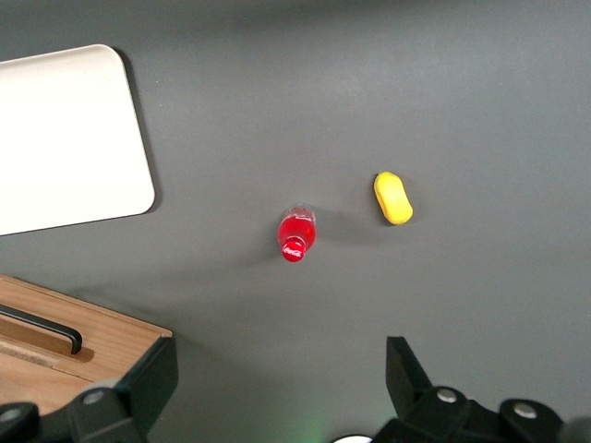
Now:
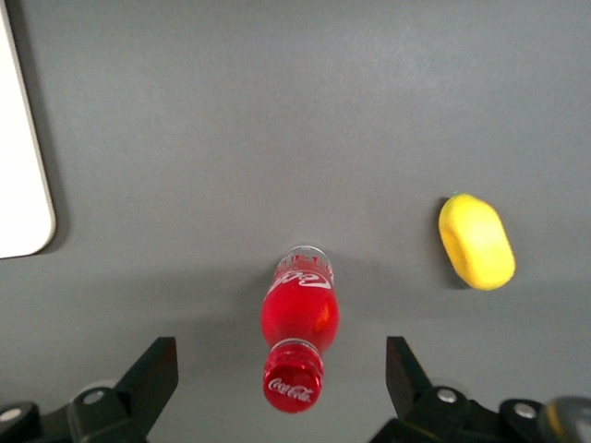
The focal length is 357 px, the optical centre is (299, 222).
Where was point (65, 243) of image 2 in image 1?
[159, 206]
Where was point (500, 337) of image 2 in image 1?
[412, 253]
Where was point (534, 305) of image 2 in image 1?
[431, 234]
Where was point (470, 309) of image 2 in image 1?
[395, 238]
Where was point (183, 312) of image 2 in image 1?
[229, 244]
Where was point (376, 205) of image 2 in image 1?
[338, 179]
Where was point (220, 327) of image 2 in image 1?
[251, 252]
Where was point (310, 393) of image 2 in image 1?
[300, 253]
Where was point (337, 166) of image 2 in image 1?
[316, 157]
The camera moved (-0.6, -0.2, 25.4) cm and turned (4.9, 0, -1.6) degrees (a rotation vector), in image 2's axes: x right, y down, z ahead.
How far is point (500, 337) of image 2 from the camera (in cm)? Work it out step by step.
Same point in image 1: (412, 253)
Lens distortion: small
With the camera's turn undone = (412, 253) rotated by (-4.9, 0, 1.6) degrees = (412, 287)
Shift in x = 412 - 500 = -88 px
Pixels from centre = 412 - 299 = 113 px
Depth = (focal length * move right - pixels from centre * move ahead) / shift = (357 * (-0.6) - 113 * 25.4) / (-88) = (-214.2 - 2870.2) / (-88) = -3084.4 / (-88) = 35.1 cm
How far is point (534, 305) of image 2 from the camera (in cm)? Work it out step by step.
Same point in image 1: (431, 234)
Lens distortion: small
With the camera's turn undone = (431, 234) rotated by (-4.9, 0, 1.6) degrees = (431, 268)
Shift in x = 431 - 534 = -103 px
Pixels from centre = 431 - 299 = 132 px
Depth = (focal length * move right - pixels from centre * move ahead) / shift = (357 * (-0.6) - 132 * 25.4) / (-103) = (-214.2 - 3352.8) / (-103) = -3567 / (-103) = 34.6 cm
